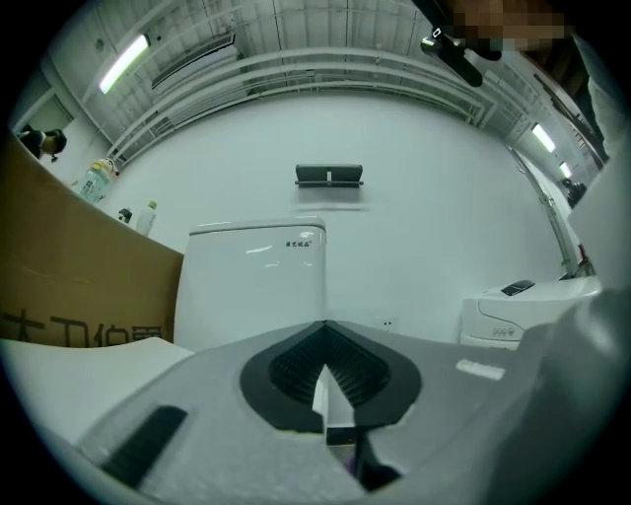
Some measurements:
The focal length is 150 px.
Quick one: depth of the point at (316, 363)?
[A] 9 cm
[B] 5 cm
A
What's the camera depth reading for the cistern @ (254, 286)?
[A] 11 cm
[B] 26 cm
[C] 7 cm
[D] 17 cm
B
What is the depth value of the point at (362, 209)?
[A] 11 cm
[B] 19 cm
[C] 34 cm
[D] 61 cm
D
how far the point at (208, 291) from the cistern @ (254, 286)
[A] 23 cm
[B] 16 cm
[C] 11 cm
C
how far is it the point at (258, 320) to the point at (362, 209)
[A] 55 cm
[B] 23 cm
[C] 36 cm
A
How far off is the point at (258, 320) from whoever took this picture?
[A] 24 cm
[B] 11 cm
A
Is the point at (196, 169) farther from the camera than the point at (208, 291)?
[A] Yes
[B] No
A
